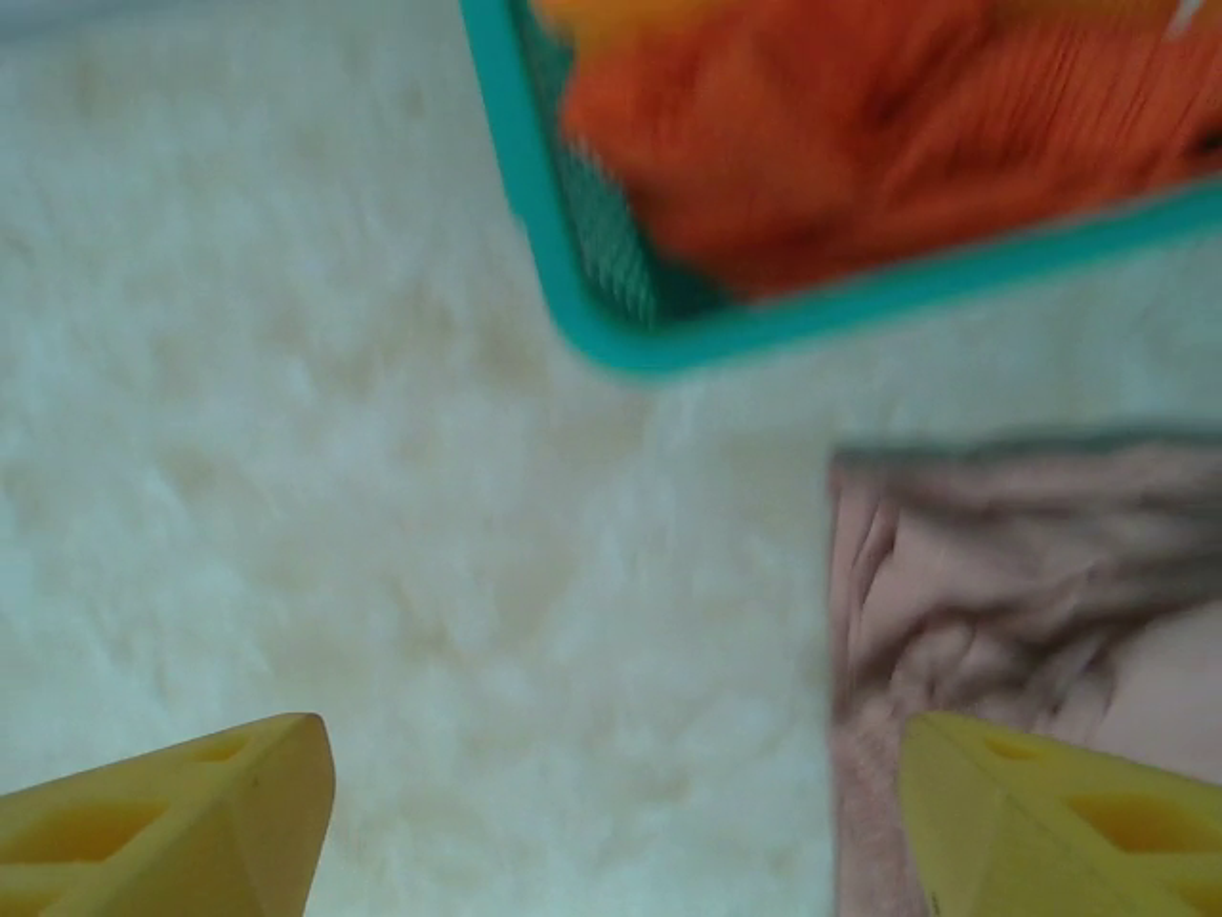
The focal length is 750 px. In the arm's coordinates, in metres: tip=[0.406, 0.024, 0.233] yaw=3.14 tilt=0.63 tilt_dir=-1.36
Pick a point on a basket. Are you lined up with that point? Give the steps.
Basket: pixel (625, 306)
Where the gripper would land if it went straight down: (696, 640)
Error right in the picture ≈ -0.017 m
Error up in the picture ≈ 0.113 m
Picture right, in the arm's axes = (cos(yaw), sin(yaw)) = (cos(3.14), sin(3.14)) = (-1.000, 0.002)
Picture up, in the arm's axes = (-sin(yaw), cos(yaw)) = (-0.002, -1.000)
Move = error right × picture right + error up × picture up = -0.017 × (-1.000, 0.002) + 0.113 × (-0.002, -1.000) = (0.017, -0.113) m
New position = tip + move = (0.406, 0.024) + (0.017, -0.113) = (0.423, -0.089) m
Length of the move = √(0.017² + (-0.113)²) = 0.114 m
Lined up (within 0.02 m)? 0.114 ≥ 0.02, so no
